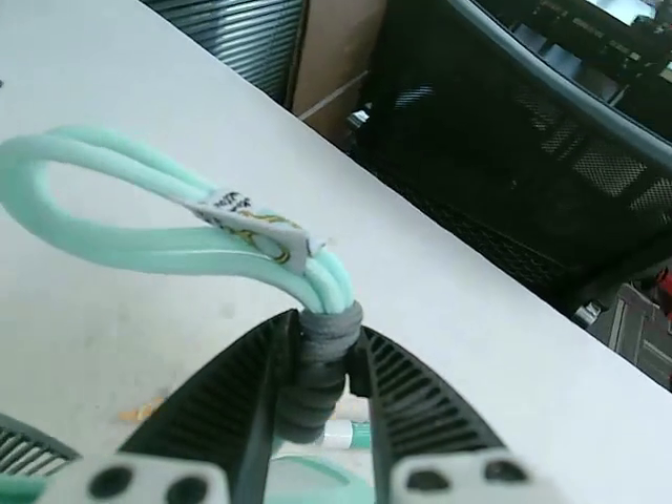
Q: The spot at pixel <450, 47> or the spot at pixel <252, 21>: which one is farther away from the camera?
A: The spot at pixel <252, 21>
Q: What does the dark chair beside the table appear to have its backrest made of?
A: The backrest appears to be made of a mesh fabric.
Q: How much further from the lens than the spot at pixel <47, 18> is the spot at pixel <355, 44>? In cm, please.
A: About 98.9 cm
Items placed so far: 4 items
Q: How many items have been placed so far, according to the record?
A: 4 items
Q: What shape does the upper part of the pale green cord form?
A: An elongated loop
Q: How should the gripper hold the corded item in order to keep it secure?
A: Firmly, by the grey wrapped section
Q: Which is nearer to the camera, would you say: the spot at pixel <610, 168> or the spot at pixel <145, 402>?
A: The spot at pixel <145, 402>
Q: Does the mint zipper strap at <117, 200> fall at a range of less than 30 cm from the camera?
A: No
